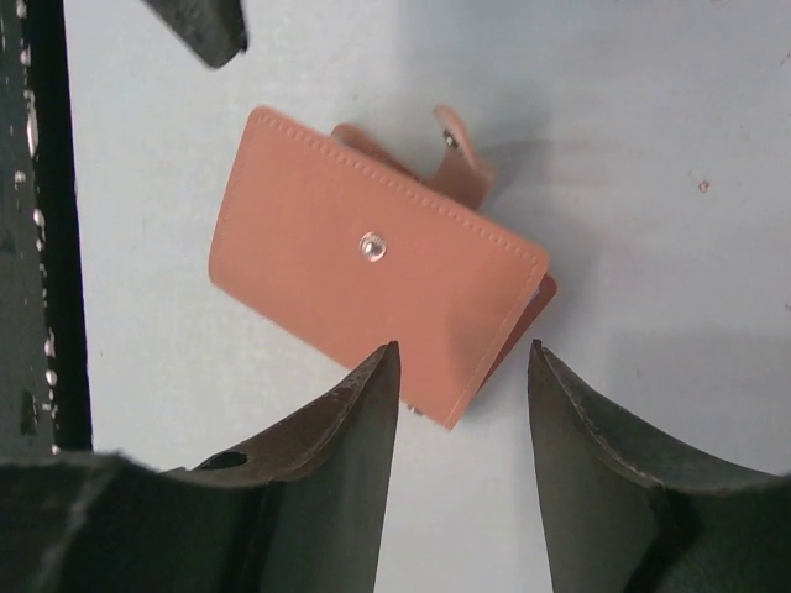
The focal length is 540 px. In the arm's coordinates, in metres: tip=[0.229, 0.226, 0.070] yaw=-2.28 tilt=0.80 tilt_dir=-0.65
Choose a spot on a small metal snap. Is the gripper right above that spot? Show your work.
Small metal snap: pixel (373, 243)
Going straight down, the gripper lands at: (467, 340)
Error right in the picture ≈ -0.030 m
Error up in the picture ≈ 0.031 m
Picture right, in the arm's axes = (cos(yaw), sin(yaw)) = (cos(-2.28), sin(-2.28)) = (-0.651, -0.759)
Picture up, in the arm's axes = (-sin(yaw), cos(yaw)) = (0.759, -0.651)
Move = error right × picture right + error up × picture up = -0.030 × (-0.651, -0.759) + 0.031 × (0.759, -0.651) = (0.043, 0.003) m
Target = tip + move = (0.229, 0.226) + (0.043, 0.003) = (0.272, 0.229) m
Distance to move = √(0.043² + 0.003²) = 0.043 m
Lined up (within 0.02 m)? 0.043 ≥ 0.02, so no
